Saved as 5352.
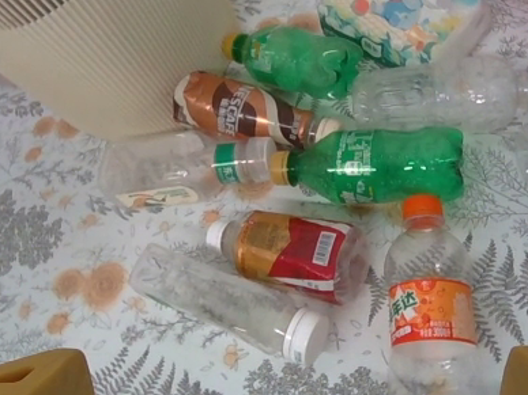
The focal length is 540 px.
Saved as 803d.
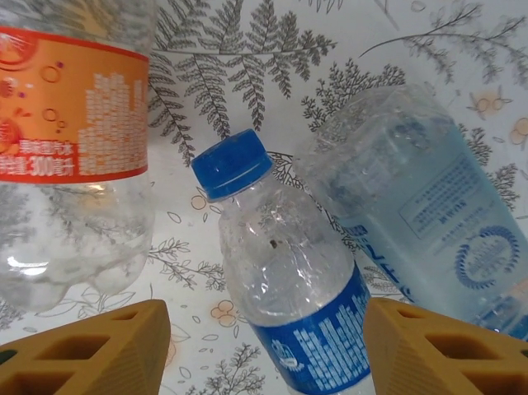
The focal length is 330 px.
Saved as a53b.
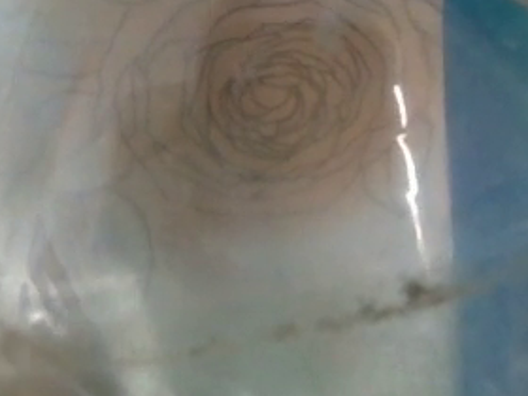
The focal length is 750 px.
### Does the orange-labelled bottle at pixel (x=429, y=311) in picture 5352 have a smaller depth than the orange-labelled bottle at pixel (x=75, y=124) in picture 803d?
No

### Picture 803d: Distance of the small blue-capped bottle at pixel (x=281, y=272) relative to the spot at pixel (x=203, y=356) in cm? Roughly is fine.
10 cm

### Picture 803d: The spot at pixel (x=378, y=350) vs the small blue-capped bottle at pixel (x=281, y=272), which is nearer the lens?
The spot at pixel (x=378, y=350)

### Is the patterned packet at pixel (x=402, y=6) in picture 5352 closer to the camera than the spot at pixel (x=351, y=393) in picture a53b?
No

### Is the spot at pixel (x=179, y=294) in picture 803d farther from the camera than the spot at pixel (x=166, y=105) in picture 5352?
No

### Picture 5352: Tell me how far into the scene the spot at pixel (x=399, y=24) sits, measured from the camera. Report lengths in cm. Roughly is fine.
47 cm

